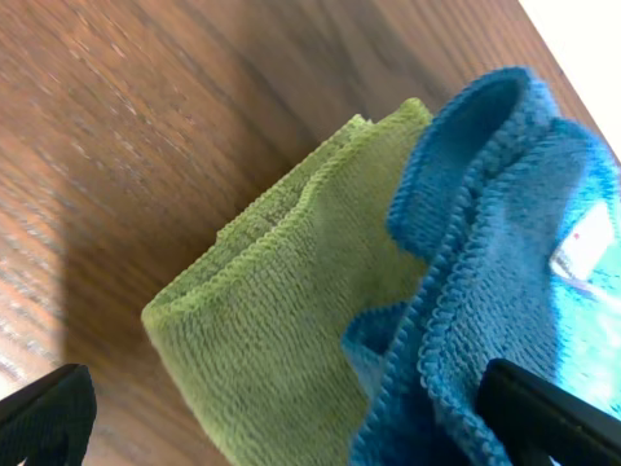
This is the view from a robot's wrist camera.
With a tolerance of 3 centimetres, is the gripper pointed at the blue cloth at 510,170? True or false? False.
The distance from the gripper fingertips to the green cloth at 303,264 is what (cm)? 3.9 centimetres.
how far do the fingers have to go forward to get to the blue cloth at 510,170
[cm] 3.0 centimetres.
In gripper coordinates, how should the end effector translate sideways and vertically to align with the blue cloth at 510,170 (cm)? Right 5.9 centimetres, up 4.1 centimetres.
